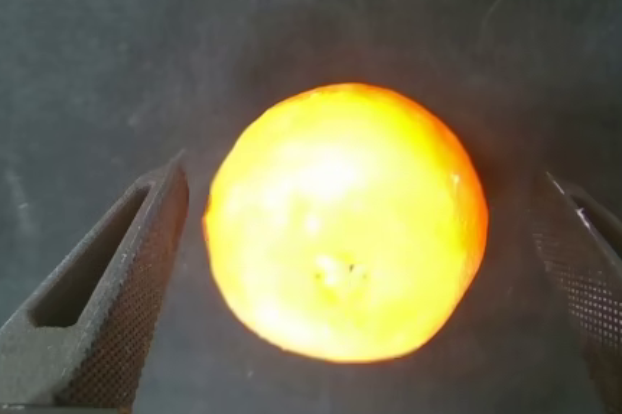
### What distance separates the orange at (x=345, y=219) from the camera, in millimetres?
102 millimetres

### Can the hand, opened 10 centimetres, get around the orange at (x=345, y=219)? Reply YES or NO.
YES

